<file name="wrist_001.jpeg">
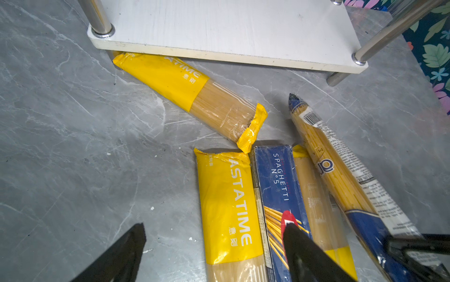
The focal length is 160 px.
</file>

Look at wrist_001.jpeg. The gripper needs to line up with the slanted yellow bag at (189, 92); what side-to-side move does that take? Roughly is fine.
40 millimetres to the left to line up with the slanted yellow bag at (189, 92).
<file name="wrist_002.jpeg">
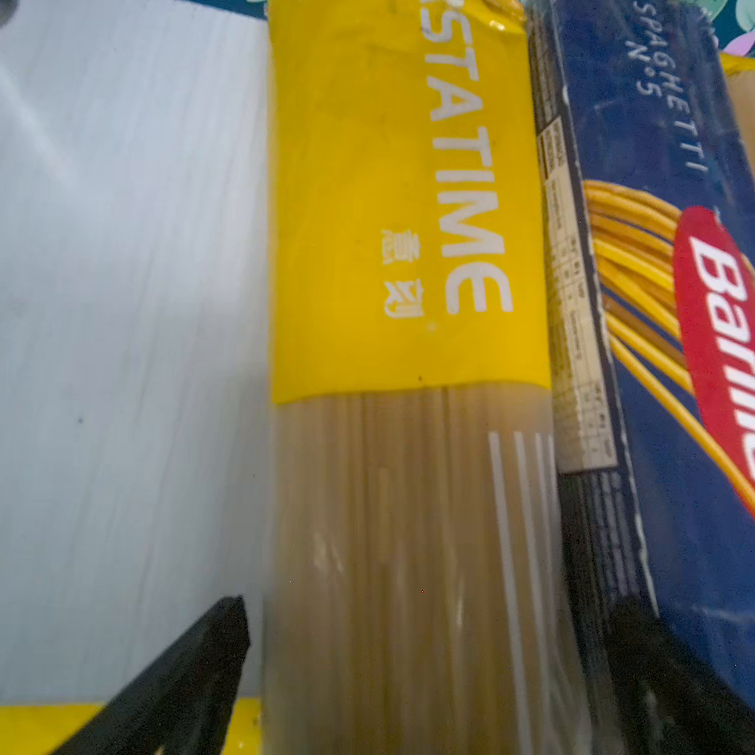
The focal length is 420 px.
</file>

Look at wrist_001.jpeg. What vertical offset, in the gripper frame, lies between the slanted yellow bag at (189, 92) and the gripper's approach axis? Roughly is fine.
39 millimetres up in the wrist view.
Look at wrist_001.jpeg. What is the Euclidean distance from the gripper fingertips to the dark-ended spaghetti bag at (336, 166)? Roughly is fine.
About 215 millimetres straight-line.
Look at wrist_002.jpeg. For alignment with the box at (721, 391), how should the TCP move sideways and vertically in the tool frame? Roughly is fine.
You'd go 71 millimetres to the right and 40 millimetres up.
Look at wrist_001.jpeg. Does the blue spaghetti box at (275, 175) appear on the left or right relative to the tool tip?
Right.
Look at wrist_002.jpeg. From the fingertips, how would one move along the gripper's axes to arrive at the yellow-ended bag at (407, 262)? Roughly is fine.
5 millimetres to the left, 66 millimetres up and 41 millimetres forward from the fingertips.
